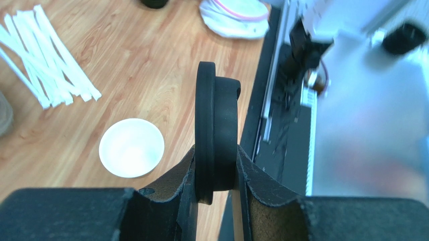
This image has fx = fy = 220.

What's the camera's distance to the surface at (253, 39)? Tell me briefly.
Roughly 59.1 centimetres from the viewpoint.
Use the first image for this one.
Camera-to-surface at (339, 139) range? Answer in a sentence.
Its depth is about 51.6 centimetres.
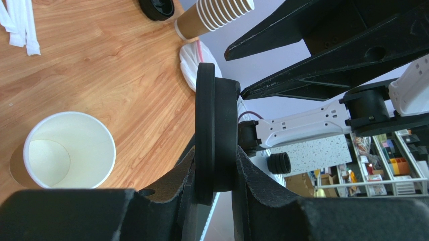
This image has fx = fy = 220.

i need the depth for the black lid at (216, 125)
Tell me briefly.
10.7 centimetres from the camera.
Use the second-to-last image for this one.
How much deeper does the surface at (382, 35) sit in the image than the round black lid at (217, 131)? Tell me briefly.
Roughly 61.4 centimetres farther from the camera.
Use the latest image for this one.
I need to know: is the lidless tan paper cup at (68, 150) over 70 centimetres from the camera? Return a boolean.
False
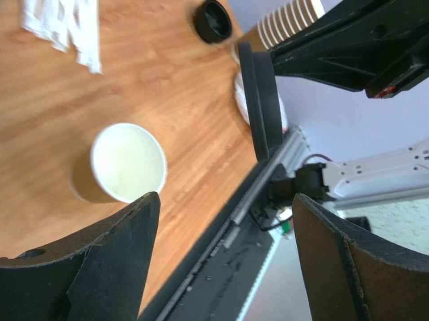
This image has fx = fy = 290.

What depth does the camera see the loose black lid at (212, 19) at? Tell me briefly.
Roughly 62.7 centimetres.
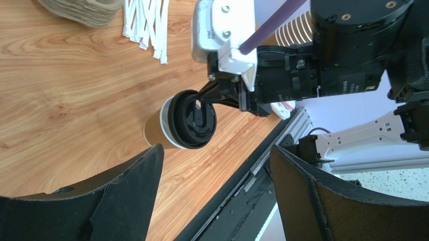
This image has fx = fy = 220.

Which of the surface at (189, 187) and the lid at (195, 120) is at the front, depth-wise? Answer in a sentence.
I'd say the lid at (195, 120).
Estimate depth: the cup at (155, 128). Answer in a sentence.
That's 34.1 centimetres.
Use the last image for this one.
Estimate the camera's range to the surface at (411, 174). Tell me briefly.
Looks like 190.2 centimetres.
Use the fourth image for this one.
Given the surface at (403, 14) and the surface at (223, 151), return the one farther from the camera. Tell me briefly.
Looks like the surface at (223, 151).
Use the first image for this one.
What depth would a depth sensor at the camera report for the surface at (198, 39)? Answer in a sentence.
The depth is 54.7 centimetres.
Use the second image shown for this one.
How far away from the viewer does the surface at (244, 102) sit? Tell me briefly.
Roughly 88.3 centimetres from the viewpoint.
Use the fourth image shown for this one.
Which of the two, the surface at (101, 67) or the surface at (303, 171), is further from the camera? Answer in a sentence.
The farther one is the surface at (101, 67).
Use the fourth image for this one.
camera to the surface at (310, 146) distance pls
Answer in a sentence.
That's 55.7 centimetres.
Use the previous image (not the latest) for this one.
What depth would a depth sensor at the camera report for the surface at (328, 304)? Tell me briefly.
9.4 centimetres.
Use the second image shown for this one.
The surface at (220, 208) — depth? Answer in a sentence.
I'd say 57.8 centimetres.
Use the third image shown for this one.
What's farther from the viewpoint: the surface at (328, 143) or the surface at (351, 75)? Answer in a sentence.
The surface at (328, 143) is farther.
